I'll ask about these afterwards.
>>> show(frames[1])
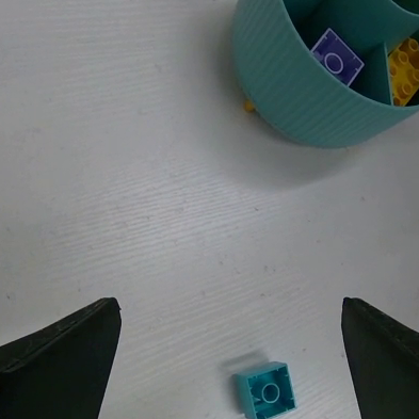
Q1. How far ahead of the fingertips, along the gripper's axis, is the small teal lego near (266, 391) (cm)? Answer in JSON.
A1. {"value_cm": 2.9}

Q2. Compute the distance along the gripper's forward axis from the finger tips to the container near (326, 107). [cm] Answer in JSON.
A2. {"value_cm": 15.6}

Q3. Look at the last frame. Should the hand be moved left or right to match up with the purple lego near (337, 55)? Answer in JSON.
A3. {"value": "right"}

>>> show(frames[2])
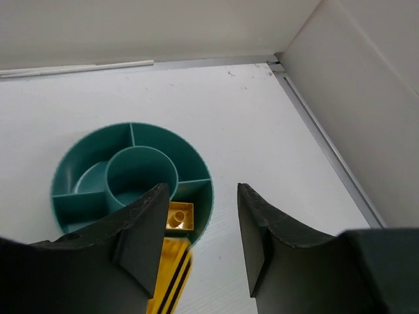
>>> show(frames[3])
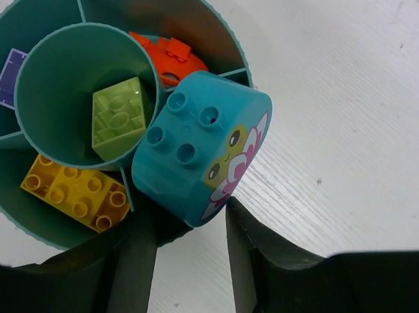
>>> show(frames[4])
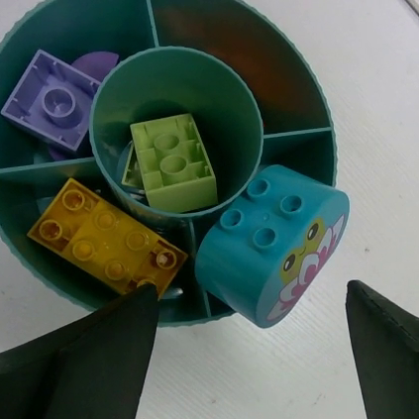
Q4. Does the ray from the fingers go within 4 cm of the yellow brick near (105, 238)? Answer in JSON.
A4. {"value": false}

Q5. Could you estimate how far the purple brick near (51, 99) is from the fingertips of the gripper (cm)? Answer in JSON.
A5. {"value_cm": 11.7}

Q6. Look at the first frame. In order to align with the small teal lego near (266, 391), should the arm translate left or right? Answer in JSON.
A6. {"value": "right"}

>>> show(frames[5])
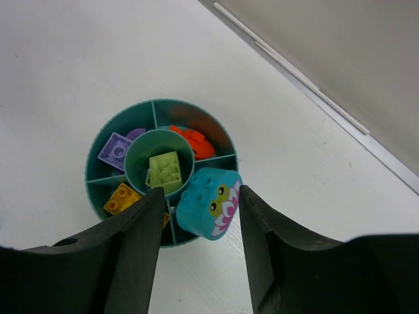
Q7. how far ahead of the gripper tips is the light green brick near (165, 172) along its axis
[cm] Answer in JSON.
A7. {"value_cm": 8.1}

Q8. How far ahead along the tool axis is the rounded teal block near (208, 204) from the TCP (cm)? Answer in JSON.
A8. {"value_cm": 2.6}

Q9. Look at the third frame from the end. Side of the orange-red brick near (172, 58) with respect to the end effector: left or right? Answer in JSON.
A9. {"value": "left"}

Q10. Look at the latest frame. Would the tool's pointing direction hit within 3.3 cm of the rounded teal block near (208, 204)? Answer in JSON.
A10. {"value": false}

